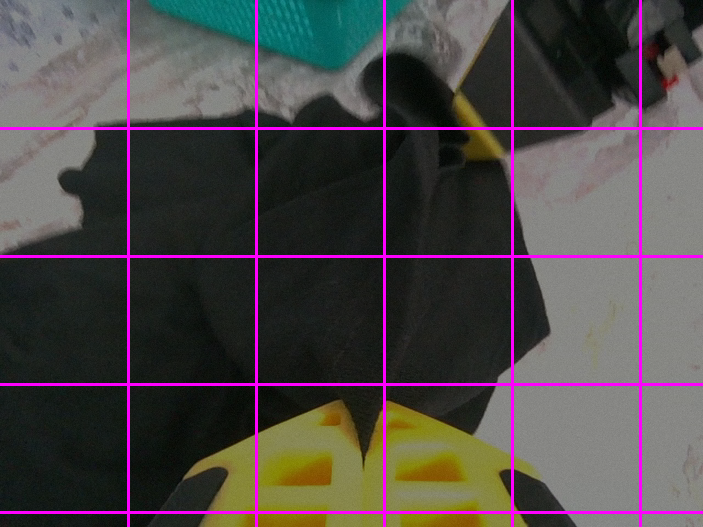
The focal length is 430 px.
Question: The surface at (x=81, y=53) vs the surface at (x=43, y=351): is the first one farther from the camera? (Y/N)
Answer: Y

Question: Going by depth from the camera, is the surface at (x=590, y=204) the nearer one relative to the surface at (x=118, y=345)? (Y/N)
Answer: N

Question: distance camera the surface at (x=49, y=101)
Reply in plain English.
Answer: Somewhere near 17.5 inches.

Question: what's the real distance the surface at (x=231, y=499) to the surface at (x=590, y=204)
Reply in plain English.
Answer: About 13.7 inches apart.

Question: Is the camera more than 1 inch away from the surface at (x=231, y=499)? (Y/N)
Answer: Y

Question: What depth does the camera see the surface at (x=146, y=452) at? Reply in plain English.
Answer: It's 9.0 inches away.

